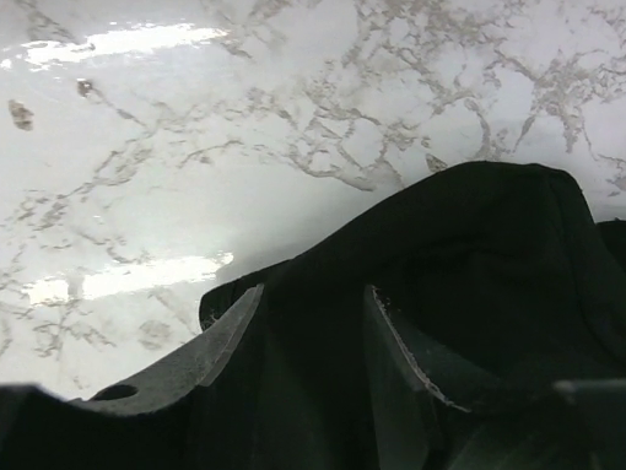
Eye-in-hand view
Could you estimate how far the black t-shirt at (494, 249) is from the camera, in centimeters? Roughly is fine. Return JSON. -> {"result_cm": 17}
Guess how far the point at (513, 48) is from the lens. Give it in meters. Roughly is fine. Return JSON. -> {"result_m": 0.17}
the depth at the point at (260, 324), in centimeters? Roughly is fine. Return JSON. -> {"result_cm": 13}
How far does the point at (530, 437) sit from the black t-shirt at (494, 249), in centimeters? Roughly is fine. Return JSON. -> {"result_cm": 14}
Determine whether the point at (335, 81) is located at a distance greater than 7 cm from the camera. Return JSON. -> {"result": true}
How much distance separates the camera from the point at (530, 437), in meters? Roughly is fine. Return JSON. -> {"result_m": 0.04}
